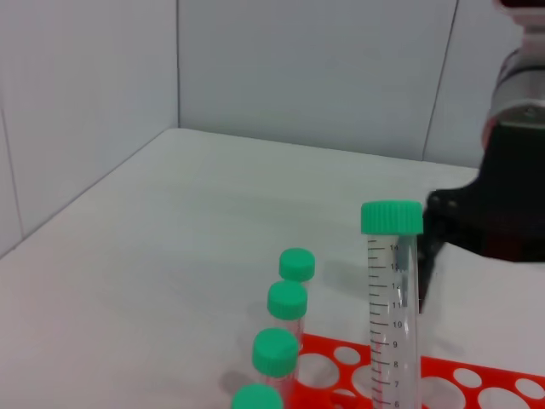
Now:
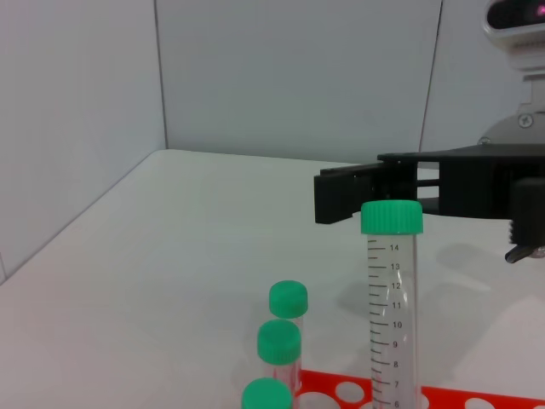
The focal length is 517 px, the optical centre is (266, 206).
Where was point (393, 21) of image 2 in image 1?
[409, 15]
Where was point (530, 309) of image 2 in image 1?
[521, 298]
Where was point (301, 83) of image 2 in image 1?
[315, 71]
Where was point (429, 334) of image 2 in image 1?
[423, 314]
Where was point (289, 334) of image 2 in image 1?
[297, 293]
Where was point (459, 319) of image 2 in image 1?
[453, 302]
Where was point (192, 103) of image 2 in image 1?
[206, 84]
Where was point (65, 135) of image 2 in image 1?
[85, 106]
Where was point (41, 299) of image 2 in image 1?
[57, 259]
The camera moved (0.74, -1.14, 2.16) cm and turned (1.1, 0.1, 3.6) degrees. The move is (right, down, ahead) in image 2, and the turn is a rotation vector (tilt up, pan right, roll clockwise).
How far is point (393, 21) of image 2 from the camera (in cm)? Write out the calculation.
In image 1: (409, 15)
Lens distortion: small
Without the rotation = (409, 15) rotated by (-1.1, -0.1, -3.6) degrees = (395, 18)
Disparity in y = 18 - 21 = -3 px, too small to triangulate
Depth by eye ≈ 68.2 cm
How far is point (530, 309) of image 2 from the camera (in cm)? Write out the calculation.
In image 1: (521, 298)
Lens distortion: small
Without the rotation = (521, 298) rotated by (-1.1, -0.1, -3.6) degrees = (526, 292)
Disparity in y = 292 - 309 = -17 px
Pixels from centre = 292 - 206 = 86 px
Depth = (focal length * move down - pixels from centre * move ahead) / disparity = (517 * (-1.14) - 86 * 2.16) / (-17) = (-589.38 - 185.76) / (-17) = -775.14 / (-17) = 45.6 cm
